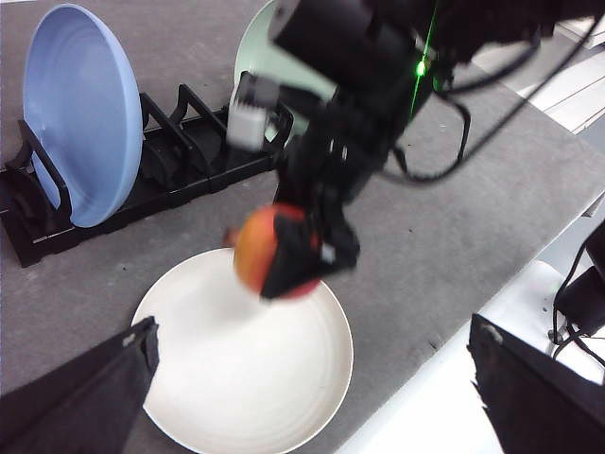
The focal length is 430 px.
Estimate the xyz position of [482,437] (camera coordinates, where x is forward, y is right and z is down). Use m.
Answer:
(0.423, 0.165, 0.207)

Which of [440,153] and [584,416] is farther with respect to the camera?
[440,153]

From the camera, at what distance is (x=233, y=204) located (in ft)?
1.737

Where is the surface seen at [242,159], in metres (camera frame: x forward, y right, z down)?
(0.552, -0.093, -0.086)

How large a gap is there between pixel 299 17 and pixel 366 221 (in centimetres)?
33.8

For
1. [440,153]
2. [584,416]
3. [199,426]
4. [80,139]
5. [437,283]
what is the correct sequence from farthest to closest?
1. [440,153]
2. [437,283]
3. [80,139]
4. [199,426]
5. [584,416]

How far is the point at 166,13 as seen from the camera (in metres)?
0.769

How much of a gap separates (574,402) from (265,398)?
34.5cm

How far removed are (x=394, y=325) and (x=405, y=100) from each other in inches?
10.62

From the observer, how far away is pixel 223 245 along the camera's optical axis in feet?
1.598

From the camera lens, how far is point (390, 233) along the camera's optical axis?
0.566 metres

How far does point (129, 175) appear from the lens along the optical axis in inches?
14.55

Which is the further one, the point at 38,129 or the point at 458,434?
the point at 38,129

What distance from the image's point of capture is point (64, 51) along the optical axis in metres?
0.430

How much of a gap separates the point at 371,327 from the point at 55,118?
41.1 cm

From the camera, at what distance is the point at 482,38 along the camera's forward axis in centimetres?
27.2

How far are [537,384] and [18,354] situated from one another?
41.2 cm

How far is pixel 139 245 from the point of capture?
46.0 cm

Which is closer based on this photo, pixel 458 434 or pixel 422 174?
pixel 458 434

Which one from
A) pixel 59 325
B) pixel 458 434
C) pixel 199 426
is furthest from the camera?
pixel 458 434

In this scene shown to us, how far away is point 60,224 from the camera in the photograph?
1.371 ft

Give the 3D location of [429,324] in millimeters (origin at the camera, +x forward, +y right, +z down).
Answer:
(490, 131, 113)

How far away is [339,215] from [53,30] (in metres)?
0.339
